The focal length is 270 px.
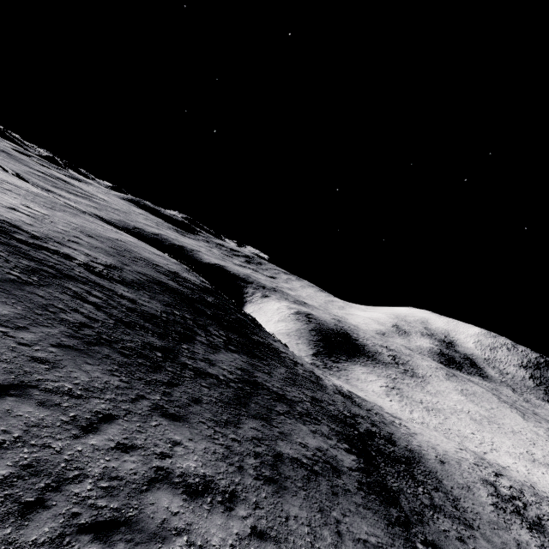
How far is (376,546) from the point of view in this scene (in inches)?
400

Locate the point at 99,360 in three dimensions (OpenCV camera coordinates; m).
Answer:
(-6.07, 3.00, 9.55)

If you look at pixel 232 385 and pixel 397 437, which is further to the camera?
pixel 397 437

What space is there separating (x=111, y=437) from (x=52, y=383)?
7.36 ft

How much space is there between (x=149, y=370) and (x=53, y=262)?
8.46 meters

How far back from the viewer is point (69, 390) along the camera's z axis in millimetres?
7562

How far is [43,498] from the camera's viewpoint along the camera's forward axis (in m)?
4.98

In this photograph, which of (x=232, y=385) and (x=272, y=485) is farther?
(x=232, y=385)

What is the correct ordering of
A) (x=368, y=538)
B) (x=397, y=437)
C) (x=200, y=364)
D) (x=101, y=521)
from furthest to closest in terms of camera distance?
1. (x=397, y=437)
2. (x=200, y=364)
3. (x=368, y=538)
4. (x=101, y=521)

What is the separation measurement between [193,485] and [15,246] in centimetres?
1398

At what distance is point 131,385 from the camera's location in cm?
944

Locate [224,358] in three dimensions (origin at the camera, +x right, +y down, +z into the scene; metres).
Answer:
(-3.13, 5.27, 17.12)

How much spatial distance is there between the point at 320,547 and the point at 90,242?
22.9 meters

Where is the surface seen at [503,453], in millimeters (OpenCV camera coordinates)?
(40548, 31723, 48688)

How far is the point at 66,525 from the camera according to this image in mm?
4840

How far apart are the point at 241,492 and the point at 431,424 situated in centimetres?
6012

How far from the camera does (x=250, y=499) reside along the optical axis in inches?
323

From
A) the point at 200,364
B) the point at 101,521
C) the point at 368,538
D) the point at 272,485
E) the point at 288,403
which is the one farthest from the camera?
the point at 288,403

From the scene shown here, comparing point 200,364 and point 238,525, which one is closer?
point 238,525

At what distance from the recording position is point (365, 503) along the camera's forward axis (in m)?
12.7

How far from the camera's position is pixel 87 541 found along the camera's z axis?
481 centimetres

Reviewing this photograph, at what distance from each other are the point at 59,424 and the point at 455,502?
26790 mm

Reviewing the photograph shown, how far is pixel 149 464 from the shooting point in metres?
7.05
